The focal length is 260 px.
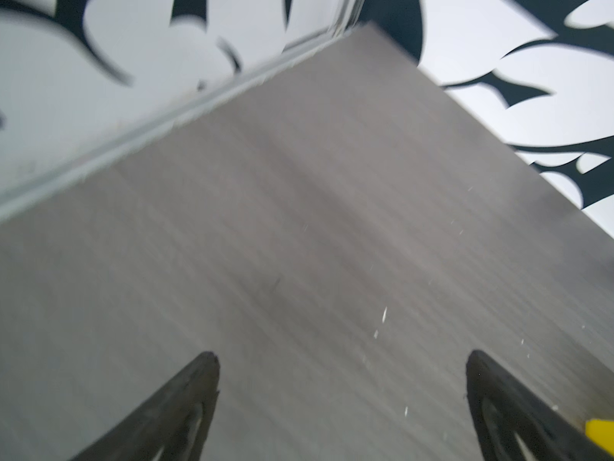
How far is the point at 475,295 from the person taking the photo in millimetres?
258

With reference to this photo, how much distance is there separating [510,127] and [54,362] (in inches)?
23.94

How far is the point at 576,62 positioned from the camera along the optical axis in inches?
12.92

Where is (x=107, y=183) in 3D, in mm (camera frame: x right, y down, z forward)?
(-157, -35, 220)

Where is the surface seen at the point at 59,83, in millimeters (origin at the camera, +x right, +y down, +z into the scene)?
(-195, -109, 223)

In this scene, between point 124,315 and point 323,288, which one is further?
point 323,288

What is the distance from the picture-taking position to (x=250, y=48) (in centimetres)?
33.8

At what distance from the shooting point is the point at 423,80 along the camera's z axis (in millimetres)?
435

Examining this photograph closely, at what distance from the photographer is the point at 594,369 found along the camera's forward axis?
0.255 metres

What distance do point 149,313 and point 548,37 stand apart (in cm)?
57.0

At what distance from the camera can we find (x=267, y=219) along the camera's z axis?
0.238 metres

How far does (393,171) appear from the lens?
0.314m

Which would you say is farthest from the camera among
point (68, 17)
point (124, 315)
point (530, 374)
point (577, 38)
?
point (577, 38)

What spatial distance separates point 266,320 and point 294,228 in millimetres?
80

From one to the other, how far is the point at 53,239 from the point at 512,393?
0.863 feet

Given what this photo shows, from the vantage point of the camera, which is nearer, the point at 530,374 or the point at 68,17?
the point at 68,17

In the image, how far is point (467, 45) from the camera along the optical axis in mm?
395

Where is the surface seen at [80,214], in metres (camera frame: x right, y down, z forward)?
(-0.164, -0.011, 0.205)

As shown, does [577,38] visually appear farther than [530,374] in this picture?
Yes

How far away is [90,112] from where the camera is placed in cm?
25.0

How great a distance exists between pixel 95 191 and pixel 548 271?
0.493 m

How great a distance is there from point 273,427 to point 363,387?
0.069 metres

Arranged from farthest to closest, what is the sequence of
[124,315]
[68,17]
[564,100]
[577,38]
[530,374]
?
[564,100] → [577,38] → [530,374] → [68,17] → [124,315]
